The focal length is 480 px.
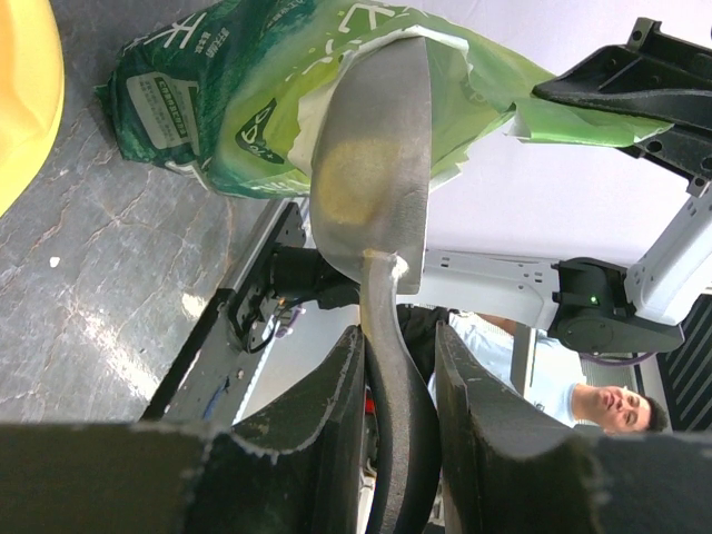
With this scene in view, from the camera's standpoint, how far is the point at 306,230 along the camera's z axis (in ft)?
2.308

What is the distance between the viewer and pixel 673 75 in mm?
270

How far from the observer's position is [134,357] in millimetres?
390

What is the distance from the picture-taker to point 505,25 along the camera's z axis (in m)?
0.620

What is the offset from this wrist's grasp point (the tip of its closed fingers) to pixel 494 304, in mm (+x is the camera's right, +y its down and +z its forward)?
(140, 22, 373)

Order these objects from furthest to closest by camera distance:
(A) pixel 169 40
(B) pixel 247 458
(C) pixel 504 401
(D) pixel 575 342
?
(D) pixel 575 342
(A) pixel 169 40
(C) pixel 504 401
(B) pixel 247 458

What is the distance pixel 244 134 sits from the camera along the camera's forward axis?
0.843 feet

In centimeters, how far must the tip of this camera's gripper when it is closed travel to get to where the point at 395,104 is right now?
7.5

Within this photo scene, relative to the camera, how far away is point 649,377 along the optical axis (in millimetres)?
4120

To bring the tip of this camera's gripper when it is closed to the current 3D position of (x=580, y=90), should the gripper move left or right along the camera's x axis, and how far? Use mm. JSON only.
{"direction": "right", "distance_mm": 116}

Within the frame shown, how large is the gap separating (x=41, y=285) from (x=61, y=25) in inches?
6.17

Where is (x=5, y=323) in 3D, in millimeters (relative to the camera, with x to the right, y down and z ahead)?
(-194, 31, 288)

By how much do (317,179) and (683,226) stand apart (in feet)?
1.322

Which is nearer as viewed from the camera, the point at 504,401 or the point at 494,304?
the point at 504,401

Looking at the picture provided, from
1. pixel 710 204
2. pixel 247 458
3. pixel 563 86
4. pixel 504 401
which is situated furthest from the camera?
pixel 710 204

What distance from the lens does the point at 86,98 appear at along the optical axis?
328 millimetres

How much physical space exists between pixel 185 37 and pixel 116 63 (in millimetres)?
87

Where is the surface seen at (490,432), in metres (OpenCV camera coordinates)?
(0.019, 0.023, 0.065)

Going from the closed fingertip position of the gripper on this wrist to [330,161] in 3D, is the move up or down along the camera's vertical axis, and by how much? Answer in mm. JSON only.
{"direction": "up", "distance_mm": 54}

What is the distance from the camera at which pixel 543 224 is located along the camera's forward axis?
82.8 centimetres

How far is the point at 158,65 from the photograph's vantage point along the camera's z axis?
0.299 meters

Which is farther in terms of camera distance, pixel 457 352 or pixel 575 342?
pixel 575 342

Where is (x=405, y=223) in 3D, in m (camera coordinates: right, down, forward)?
(0.016, -0.014, 0.151)

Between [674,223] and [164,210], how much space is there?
0.460m

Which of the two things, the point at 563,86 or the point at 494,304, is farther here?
the point at 494,304

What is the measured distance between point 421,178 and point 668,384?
4.873 metres

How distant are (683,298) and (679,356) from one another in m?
4.243
